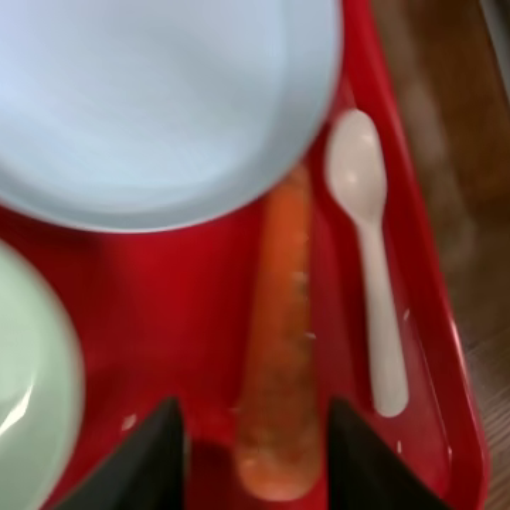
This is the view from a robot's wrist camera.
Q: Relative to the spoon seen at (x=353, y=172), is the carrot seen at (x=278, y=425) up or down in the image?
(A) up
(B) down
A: (B)
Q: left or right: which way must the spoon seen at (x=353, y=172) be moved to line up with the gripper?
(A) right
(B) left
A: (B)
